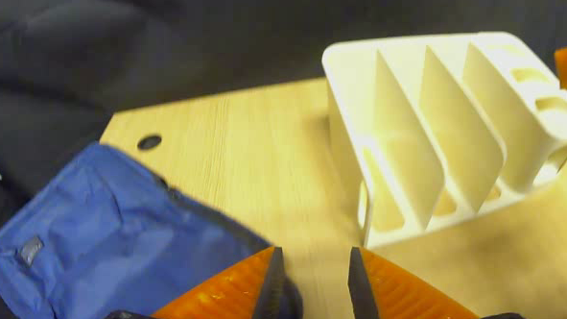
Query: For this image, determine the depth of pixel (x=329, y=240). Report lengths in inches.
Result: 16.0 in
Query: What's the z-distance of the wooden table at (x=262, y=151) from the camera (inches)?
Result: 21.9 in
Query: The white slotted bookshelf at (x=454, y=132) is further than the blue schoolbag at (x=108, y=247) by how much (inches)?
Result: 2.7 in
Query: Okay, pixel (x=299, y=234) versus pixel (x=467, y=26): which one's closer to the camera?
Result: pixel (x=299, y=234)
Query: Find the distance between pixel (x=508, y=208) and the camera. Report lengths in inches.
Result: 14.4 in
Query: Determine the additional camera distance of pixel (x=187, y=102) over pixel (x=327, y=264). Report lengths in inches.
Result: 12.7 in
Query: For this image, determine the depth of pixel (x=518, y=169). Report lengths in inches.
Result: 13.9 in
